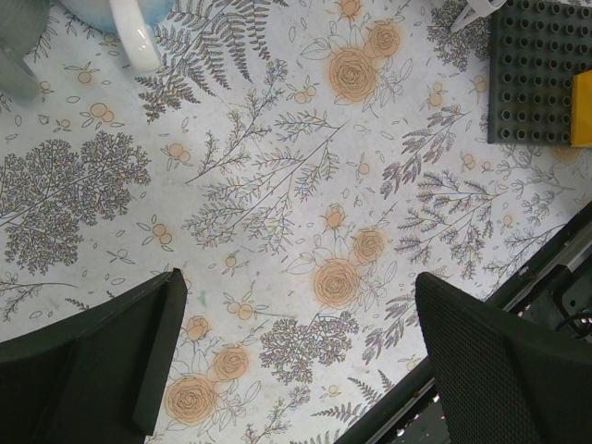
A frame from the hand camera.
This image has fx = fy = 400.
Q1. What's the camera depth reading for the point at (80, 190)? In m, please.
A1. About 0.288 metres.

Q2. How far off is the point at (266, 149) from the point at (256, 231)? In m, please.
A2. About 0.065 metres.

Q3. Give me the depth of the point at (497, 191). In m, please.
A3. About 0.358 metres.

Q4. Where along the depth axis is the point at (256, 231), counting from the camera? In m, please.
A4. About 0.315 metres.

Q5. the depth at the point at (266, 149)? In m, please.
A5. About 0.314 metres.

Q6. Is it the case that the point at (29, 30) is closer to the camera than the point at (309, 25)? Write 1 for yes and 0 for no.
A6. 1

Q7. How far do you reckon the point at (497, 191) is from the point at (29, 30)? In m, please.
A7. About 0.383 metres.

